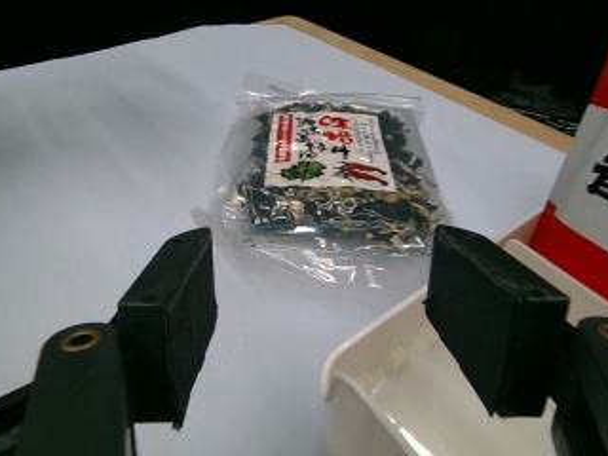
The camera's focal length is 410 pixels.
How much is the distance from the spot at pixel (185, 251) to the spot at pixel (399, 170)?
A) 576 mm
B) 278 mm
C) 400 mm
B)
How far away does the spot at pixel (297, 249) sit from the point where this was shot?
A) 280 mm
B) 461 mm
A)
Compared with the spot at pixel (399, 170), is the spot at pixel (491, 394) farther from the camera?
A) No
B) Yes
A)
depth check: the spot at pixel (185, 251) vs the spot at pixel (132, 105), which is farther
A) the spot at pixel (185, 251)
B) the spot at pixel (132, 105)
B)
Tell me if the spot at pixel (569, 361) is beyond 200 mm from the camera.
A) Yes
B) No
B)
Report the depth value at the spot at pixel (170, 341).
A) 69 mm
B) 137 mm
A)
